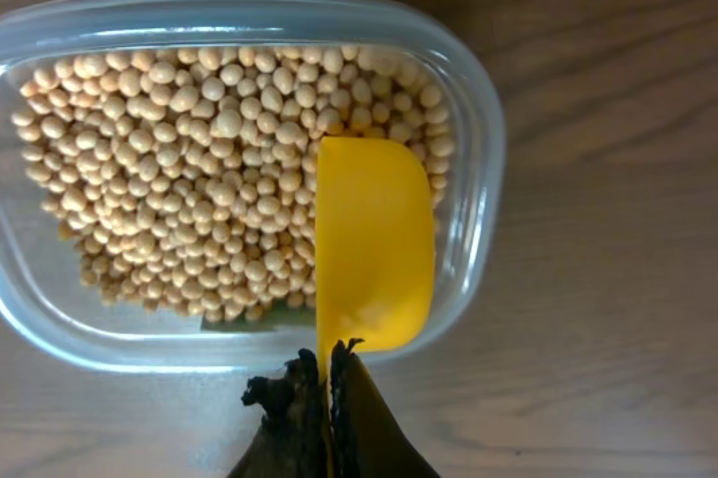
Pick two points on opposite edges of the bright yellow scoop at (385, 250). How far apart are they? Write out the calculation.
Real span: about 3.1 cm
Edge pixels: (315, 250), (433, 250)
Span in the image = 433 - 315 = 118 px
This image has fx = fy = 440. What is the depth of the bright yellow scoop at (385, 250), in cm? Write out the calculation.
Distance = focal length * real span / span in the image = 440 * 3.1 / 118 = 11.6 cm
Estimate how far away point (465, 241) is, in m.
0.141
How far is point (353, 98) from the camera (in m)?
0.132
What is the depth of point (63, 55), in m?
0.125
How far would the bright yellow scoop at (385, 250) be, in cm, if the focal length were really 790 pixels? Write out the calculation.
Distance = focal length * real span / span in the image = 790 * 3.1 / 118 = 20.8 cm
